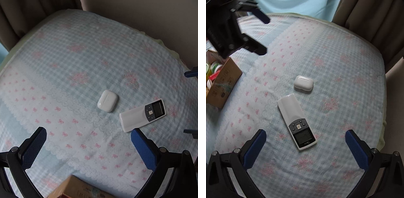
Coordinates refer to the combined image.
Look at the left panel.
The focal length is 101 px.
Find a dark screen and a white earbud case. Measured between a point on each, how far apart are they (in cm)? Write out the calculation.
Dark screen: pixel (158, 109), depth ≈ 25.1 cm
White earbud case: pixel (107, 101), depth ≈ 26.4 cm
Offset across the image ≈ 16.2 cm
Depth offset = 26.4 - 25.1 = 1.3 cm
Straight-line distance = √(offset across the image² + depth offset²) = √(16.2² + 1.3²) = 16.3 cm
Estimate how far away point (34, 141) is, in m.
0.084
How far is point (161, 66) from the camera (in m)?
0.288
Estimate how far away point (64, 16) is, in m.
0.370
